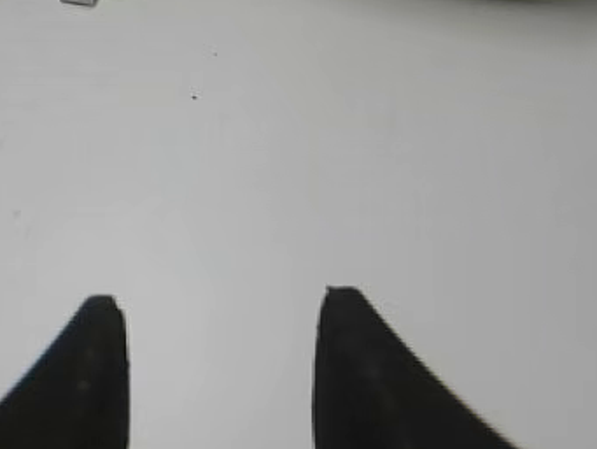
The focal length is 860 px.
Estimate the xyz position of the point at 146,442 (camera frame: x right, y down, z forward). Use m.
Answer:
(-0.061, 0.087, 0.344)

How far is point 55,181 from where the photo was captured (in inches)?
16.05

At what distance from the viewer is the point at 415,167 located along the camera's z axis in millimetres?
429

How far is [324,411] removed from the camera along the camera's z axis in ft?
0.372

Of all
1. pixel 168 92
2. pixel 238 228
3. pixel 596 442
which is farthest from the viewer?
pixel 168 92

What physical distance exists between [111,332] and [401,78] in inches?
14.90

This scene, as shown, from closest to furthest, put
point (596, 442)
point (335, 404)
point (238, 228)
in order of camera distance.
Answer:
point (335, 404) → point (596, 442) → point (238, 228)

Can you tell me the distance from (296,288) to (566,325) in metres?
0.118

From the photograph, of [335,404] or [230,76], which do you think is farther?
[230,76]

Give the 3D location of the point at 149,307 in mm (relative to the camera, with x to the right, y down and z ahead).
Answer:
(-65, 37, 376)

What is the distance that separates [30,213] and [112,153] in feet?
0.166

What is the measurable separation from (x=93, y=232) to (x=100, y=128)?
0.062 metres

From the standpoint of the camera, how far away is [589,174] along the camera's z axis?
17.15 inches

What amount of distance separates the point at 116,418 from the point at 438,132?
0.357 m

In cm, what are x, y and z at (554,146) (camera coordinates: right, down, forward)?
(12.8, -4.0, 44.4)

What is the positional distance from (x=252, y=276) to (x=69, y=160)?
0.111 m

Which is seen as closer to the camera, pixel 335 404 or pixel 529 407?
pixel 335 404

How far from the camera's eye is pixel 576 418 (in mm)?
365

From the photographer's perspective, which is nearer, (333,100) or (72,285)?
(72,285)

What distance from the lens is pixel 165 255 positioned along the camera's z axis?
390mm

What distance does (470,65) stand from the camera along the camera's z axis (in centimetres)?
47.1

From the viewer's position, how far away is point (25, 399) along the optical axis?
0.088 m

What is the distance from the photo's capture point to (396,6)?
1.618 feet
